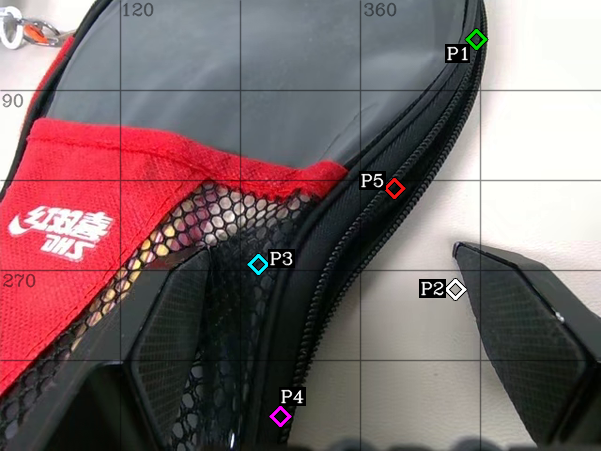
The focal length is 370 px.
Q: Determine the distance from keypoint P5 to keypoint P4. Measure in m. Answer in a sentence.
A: The real-world distance between keypoint P5 and keypoint P4 is approximately 0.062 meters.
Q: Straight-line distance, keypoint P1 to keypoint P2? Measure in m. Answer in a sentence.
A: The distance of keypoint P1 from keypoint P2 is about 0.076 meters.
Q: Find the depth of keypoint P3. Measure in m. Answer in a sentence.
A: The camera is separated from keypoint P3 by 0.093 meters.
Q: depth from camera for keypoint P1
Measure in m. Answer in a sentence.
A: The z-distance from the camera to keypoint P1 is 0.112 meters.
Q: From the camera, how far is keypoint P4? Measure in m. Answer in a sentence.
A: From where the picture was taken, keypoint P4 is about 0.082 meters away.
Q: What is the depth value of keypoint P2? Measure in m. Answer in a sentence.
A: The estimated depth of keypoint P2 from the camera is 0.101 meters.
